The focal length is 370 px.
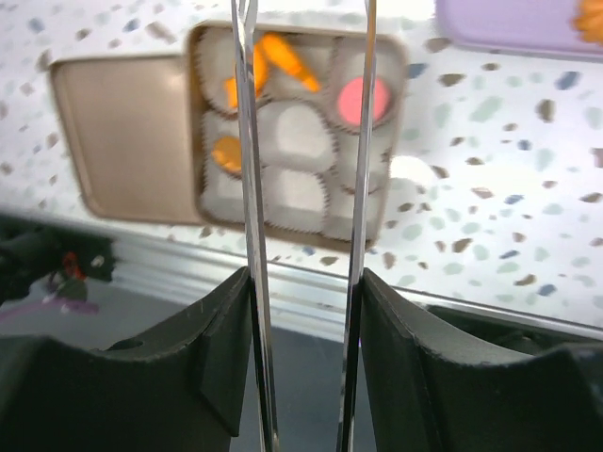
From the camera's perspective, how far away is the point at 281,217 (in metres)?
0.39

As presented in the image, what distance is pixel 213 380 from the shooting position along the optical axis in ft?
0.27

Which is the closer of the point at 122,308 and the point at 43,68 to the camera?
the point at 43,68

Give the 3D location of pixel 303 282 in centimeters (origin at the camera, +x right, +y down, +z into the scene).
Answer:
(-0.6, 6.0, 43.7)

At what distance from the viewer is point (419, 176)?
356mm

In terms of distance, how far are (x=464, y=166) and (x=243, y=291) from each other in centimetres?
28.8

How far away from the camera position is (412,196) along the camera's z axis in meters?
0.36

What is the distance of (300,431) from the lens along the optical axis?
1.762 ft

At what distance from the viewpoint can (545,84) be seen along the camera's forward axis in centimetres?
30.0

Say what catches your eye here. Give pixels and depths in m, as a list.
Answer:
- tin (300, 137): 0.348 m
- pink cookie (358, 100): 0.323 m

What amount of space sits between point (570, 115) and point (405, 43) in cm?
14.9

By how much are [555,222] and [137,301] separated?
51.6 cm

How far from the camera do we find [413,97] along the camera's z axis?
1.083 feet

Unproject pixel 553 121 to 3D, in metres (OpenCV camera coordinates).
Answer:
(0.206, -0.093, 0.309)

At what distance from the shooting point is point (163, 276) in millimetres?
490

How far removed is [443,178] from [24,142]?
0.51m

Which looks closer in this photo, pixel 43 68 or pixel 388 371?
pixel 388 371

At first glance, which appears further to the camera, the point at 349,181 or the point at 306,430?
the point at 306,430
